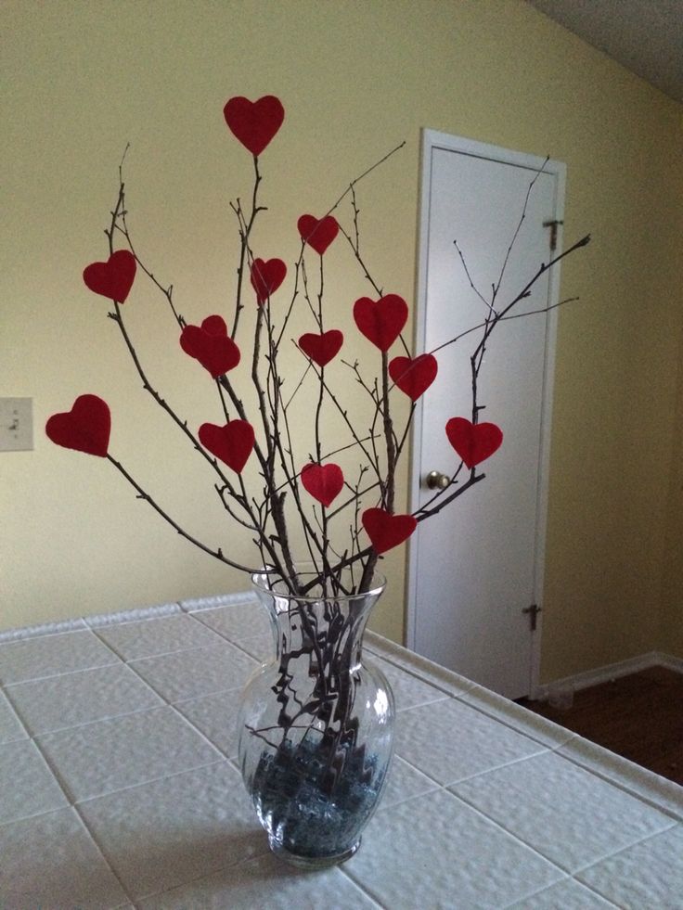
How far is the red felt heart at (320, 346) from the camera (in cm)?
73.6
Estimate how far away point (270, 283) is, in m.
0.74
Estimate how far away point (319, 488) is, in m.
0.68
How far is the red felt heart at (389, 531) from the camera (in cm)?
60.6
